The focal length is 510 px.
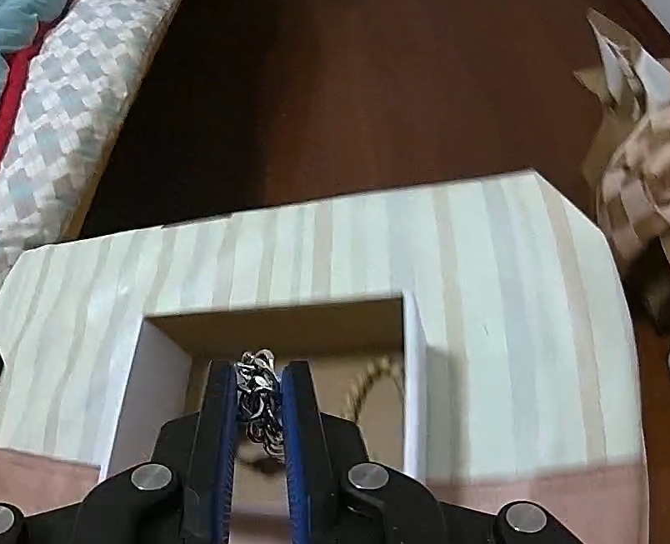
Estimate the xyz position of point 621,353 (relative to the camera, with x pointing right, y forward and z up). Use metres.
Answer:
(0.186, 0.292, -0.054)

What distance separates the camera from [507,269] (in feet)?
1.126

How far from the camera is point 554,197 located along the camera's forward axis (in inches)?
14.01

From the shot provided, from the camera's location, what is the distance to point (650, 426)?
0.629m

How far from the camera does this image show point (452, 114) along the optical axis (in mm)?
1064

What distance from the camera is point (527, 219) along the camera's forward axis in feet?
1.162

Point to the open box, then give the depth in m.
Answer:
[170,346], 0.348 m

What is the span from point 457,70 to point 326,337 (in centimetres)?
99.6

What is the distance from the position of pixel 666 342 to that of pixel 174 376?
2.349 ft

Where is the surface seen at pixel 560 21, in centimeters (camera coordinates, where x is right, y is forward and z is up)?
(61.0, 113.3, 63.0)

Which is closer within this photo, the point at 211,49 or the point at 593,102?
the point at 593,102

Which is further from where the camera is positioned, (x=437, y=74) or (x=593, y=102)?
(x=437, y=74)

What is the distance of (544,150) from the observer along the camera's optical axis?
0.951 meters

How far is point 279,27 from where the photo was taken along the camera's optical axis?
4.757ft

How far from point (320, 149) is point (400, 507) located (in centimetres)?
108.7

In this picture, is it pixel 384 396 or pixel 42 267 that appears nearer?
pixel 384 396

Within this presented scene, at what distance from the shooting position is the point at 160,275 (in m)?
0.433

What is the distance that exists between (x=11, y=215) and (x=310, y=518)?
2.046 ft

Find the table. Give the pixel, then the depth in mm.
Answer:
[512,279], 339 mm
